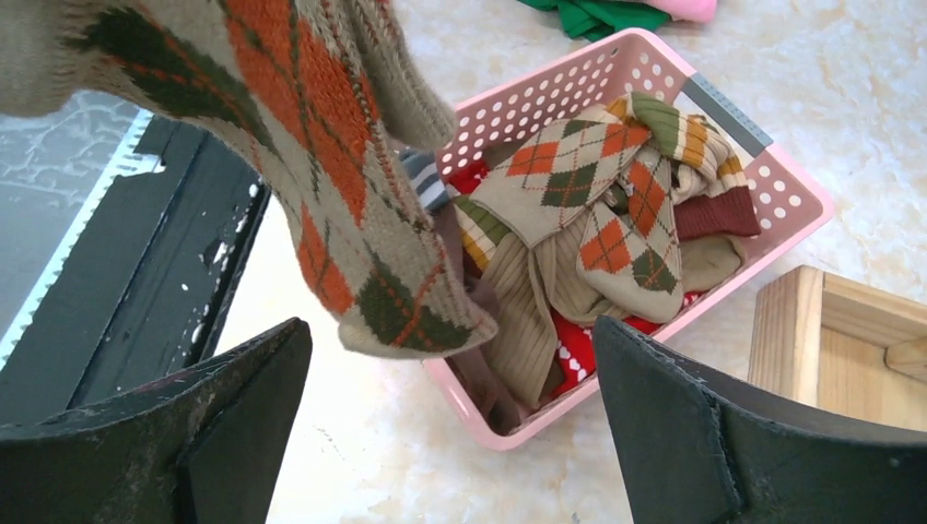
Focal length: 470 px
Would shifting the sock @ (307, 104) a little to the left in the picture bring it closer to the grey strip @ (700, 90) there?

no

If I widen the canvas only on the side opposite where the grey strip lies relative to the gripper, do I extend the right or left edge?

left

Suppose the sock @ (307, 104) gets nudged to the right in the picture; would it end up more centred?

yes

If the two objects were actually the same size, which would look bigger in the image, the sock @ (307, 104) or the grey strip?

the sock

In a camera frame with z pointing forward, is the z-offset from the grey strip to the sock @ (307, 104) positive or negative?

negative

